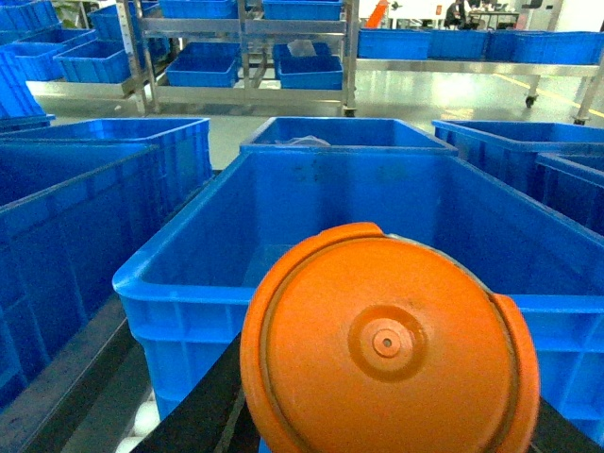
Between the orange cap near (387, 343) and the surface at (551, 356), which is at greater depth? The surface at (551, 356).
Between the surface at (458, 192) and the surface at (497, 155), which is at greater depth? The surface at (497, 155).
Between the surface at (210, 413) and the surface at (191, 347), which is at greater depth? The surface at (191, 347).
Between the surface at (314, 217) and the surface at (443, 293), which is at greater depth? The surface at (314, 217).
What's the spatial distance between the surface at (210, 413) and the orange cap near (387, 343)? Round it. Approx. 3 centimeters.
